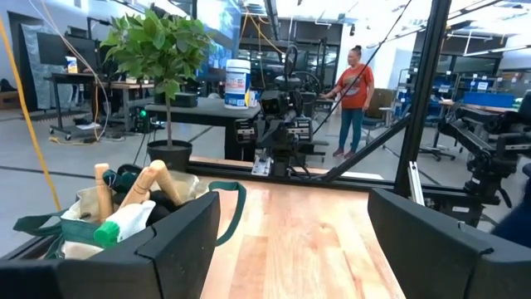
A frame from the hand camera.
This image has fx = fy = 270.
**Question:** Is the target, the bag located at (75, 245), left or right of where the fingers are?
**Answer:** Left.

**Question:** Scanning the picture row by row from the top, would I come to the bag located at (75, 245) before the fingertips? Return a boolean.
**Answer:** False.

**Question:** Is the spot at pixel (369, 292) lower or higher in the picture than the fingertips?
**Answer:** Lower.

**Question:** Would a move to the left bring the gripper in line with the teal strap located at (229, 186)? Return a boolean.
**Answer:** True

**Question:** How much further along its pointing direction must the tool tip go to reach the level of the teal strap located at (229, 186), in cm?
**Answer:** ~24.0 centimetres.

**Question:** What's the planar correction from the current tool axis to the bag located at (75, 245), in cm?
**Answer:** Left: 18.1 centimetres and down: 10.2 centimetres.

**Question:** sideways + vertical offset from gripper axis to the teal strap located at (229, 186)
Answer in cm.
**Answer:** Left: 6.4 centimetres and down: 11.7 centimetres.

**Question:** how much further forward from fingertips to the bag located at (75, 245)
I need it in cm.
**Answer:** ~9.6 centimetres.

